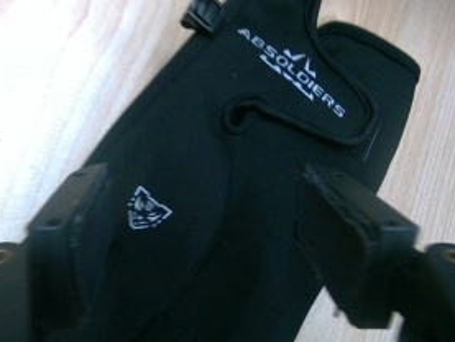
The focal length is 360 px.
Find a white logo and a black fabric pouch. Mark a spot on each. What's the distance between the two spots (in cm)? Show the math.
White logo: pixel (148, 212), depth ≈ 10.8 cm
Black fabric pouch: pixel (281, 94), depth ≈ 13.3 cm
Gap in the image plane ≈ 6.4 cm
Depth gap = 13.3 - 10.8 = 2.5 cm
Distance = √(gap in the image plane² + depth gap²) = √(6.4² + 2.5²) = 6.9 cm
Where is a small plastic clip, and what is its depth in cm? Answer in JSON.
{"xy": [202, 17], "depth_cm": 13.2}
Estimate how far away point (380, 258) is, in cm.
7.2
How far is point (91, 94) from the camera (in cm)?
15.8
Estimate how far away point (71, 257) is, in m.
0.073
